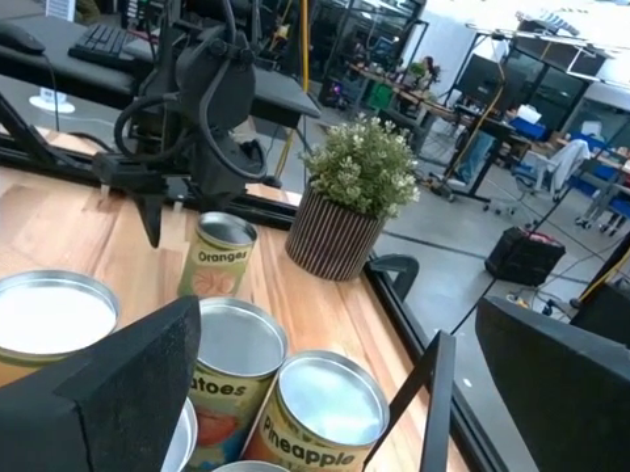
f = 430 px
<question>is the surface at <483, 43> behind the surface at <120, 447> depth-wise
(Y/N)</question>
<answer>Y</answer>
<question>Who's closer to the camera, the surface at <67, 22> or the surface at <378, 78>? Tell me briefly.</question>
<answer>The surface at <67, 22> is nearer the lens.</answer>
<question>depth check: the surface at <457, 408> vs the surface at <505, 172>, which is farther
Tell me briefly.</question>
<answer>The surface at <505, 172> is the more distant one.</answer>
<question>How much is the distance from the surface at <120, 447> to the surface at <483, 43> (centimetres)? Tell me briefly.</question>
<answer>524.8 centimetres or so.</answer>
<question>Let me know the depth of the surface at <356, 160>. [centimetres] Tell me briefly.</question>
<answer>It's about 55.7 centimetres away.</answer>
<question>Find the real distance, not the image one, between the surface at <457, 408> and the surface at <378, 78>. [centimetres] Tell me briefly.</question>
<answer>About 435.1 centimetres, straight-line.</answer>
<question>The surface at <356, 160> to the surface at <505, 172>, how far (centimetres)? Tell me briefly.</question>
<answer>Best guess: 466.3 centimetres.</answer>
